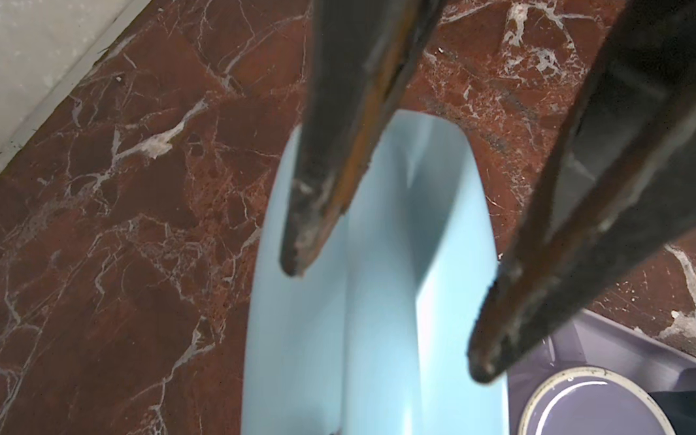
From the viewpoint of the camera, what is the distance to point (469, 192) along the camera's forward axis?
118 millimetres

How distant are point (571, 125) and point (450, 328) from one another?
0.052 meters

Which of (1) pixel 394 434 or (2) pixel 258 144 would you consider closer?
(1) pixel 394 434

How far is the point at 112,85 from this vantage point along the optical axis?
41.0cm

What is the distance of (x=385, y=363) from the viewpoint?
0.070m

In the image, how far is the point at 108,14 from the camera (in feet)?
1.517

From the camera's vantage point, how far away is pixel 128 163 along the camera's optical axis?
377 mm

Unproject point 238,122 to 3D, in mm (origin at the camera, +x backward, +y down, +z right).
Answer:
(-384, -75, -91)

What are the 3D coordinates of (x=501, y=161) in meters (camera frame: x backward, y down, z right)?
(-0.348, -0.042, 0.126)

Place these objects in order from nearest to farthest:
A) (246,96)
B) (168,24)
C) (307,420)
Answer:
(307,420) → (246,96) → (168,24)

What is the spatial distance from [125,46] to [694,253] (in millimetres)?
506

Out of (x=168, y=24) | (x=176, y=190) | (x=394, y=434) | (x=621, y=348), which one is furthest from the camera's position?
(x=168, y=24)

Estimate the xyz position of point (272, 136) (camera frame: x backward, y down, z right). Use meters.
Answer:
(-0.376, -0.063, -0.062)

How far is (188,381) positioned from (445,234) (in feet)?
0.835

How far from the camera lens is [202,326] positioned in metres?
0.319

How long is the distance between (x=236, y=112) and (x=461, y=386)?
332 millimetres

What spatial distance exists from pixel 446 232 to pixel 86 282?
31.6 cm

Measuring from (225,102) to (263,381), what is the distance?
322 millimetres

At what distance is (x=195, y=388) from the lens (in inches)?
11.90

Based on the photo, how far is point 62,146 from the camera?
1.272 ft

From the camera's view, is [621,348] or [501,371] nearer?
[501,371]

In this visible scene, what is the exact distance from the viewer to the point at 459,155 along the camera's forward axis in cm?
11.7

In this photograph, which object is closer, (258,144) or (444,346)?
(444,346)
